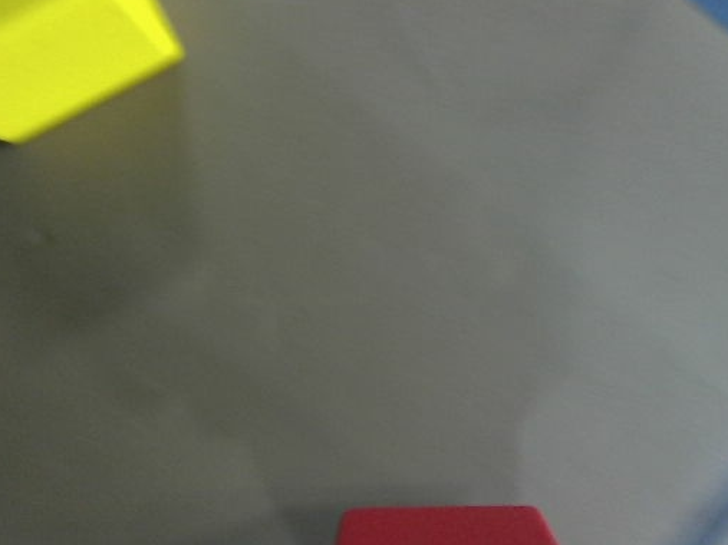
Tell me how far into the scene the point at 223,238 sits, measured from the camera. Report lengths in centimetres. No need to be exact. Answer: 18 cm
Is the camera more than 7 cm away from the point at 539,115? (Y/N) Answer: Y
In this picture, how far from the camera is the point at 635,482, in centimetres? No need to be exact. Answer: 18 cm
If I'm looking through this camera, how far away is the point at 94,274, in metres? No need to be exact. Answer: 0.18 m
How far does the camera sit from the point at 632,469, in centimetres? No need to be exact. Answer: 18 cm
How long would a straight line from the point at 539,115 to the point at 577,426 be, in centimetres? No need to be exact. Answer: 9 cm
